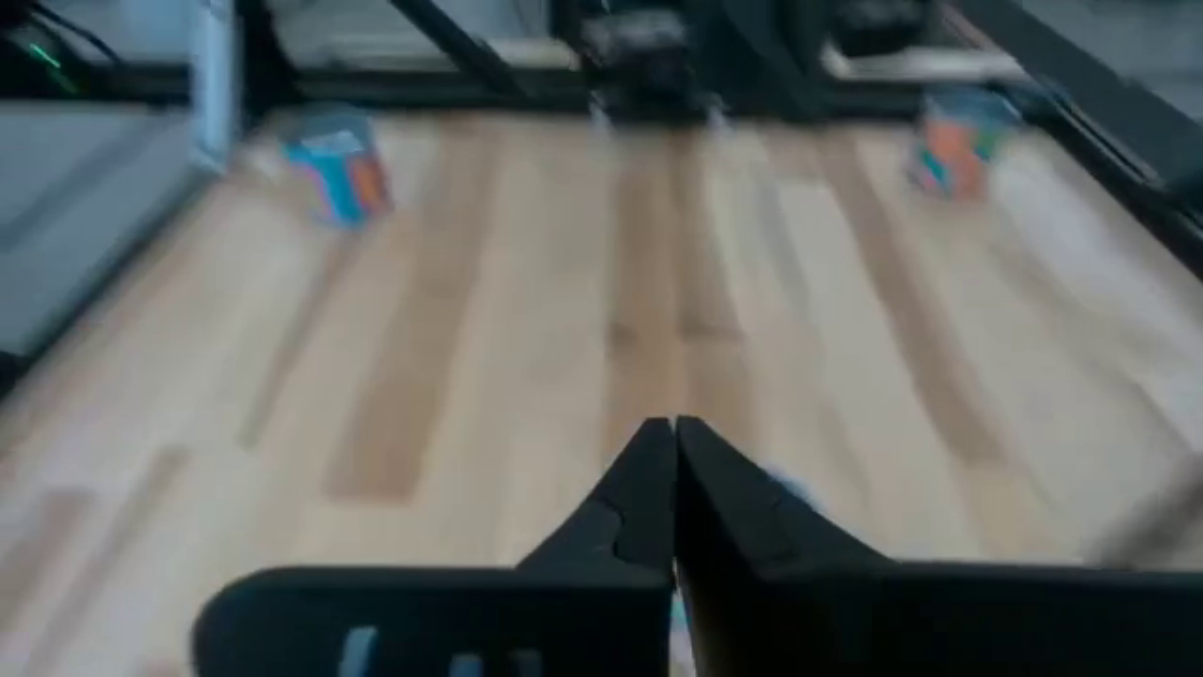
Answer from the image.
Determine whether the can near (331, 157) is narrower than 3.9 cm. Answer yes or no.
=> no
From where this photo was taken, how far away is the can near (331, 157)? Report lengths in cm. Digits only.
=> 40.9
How far does the can near (331, 157) extend at its longest? Report lengths in cm. Digits only.
=> 8.5
